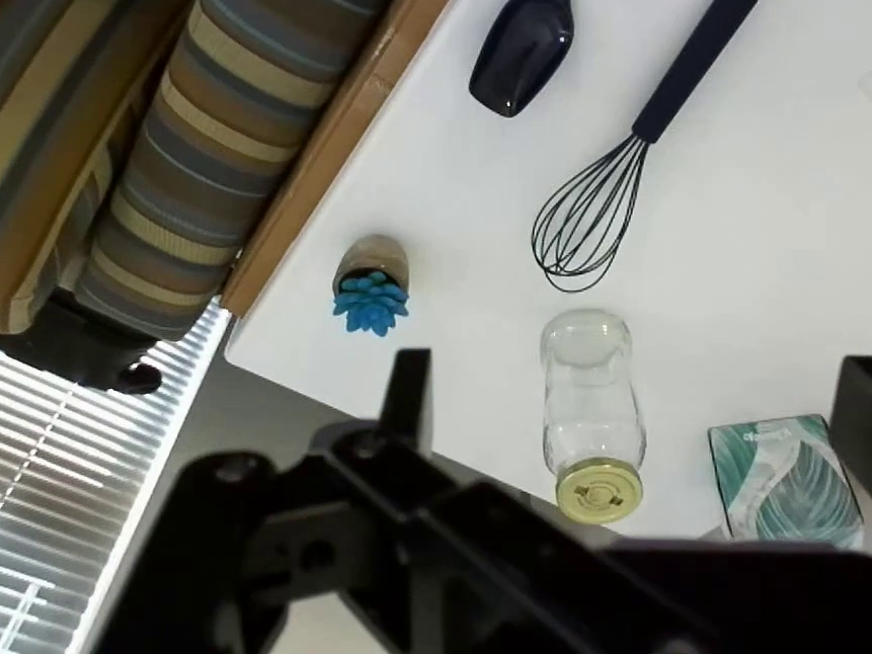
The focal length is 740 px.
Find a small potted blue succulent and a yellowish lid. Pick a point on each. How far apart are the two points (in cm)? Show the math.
Small potted blue succulent: at (373, 280), depth ≈ 58.2 cm
Yellowish lid: at (598, 485), depth ≈ 56.1 cm
Difference across the image ≈ 23.2 cm
Depth difference = 58.2 − 56.1 = 2.1 cm
Total distance = √(difference across the image² + depth difference²) = √(23.2² + 2.1²) = 23.3 cm
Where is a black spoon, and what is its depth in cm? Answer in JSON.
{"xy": [530, 34], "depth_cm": 49.2}
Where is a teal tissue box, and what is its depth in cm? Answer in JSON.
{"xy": [782, 480], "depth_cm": 72.1}
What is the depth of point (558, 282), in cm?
66.8
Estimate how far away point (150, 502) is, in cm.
103.6
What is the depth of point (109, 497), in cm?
102.7
